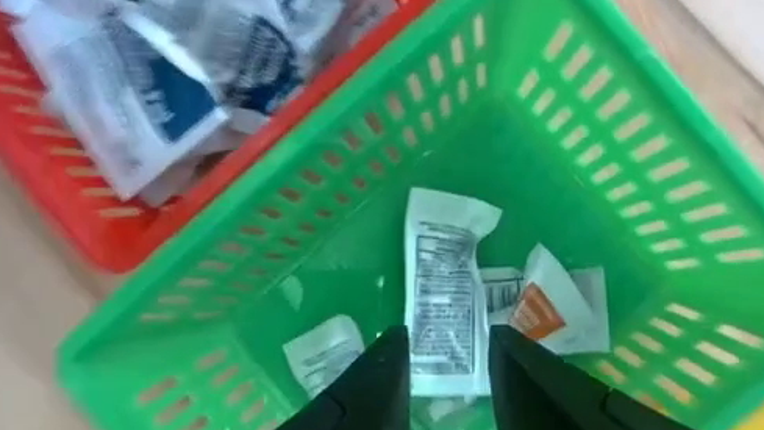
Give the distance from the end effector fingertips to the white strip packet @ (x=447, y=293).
1.9in
